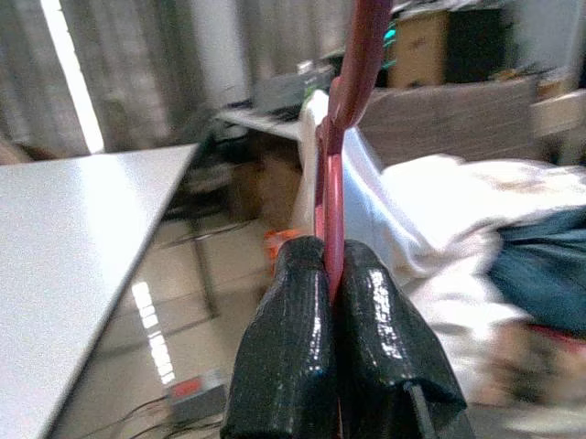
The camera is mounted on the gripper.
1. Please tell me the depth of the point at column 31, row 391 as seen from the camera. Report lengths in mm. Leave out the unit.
343
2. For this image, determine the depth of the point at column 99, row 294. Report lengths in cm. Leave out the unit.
48.1
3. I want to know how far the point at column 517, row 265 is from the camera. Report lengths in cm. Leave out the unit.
37.6
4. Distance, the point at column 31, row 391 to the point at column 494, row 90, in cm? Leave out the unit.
93.6
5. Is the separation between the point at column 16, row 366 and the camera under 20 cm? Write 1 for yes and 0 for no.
0
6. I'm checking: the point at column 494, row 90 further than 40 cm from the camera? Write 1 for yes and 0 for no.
1
